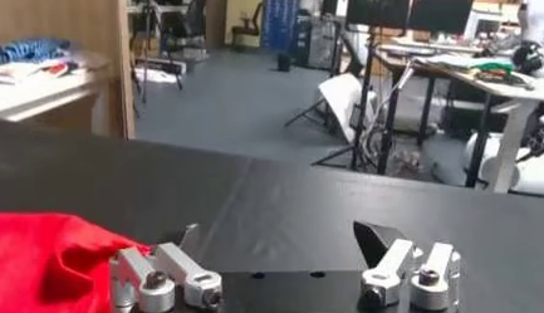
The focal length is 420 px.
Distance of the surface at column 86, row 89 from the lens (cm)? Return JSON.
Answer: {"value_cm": 110.8}
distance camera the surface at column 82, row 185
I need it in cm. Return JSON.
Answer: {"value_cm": 50.2}
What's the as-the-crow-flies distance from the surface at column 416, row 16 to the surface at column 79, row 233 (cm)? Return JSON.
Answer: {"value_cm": 387.9}
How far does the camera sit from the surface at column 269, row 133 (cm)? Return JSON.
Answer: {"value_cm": 324.9}
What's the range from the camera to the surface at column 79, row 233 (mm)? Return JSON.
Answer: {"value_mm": 327}
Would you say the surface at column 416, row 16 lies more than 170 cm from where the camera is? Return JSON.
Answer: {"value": true}
